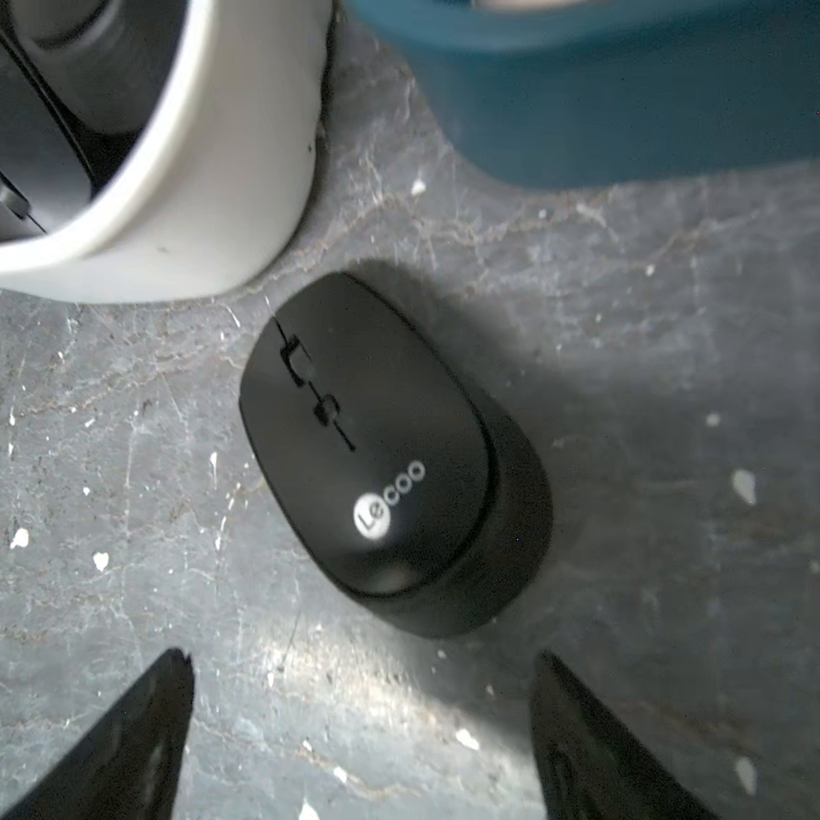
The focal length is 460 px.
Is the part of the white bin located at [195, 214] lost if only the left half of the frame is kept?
no
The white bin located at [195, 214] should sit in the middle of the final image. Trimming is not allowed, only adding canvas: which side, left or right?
left
